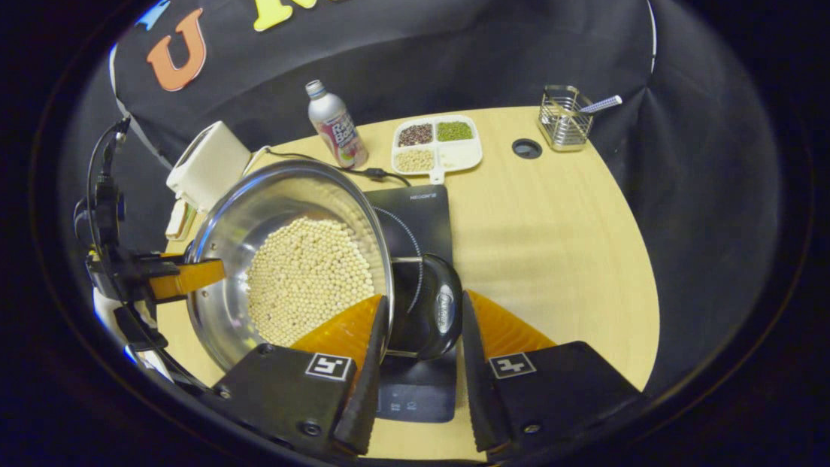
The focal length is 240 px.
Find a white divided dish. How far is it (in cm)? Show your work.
Position in the image: (458, 153)
Edges: (392, 155), (481, 144)
Size in pixels = √((481 − 392)² + (155 − 144)²) = 90 px
Real size ≈ 15.7 cm
Distance from the camera = focal length × real size / size in pixels = 240 × 15.7 / 90 = 41.9 cm
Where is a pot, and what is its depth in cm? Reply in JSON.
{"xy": [294, 189], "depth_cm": 24.1}
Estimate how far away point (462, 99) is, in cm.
57.8
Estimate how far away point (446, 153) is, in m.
0.397
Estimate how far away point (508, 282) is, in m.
0.259
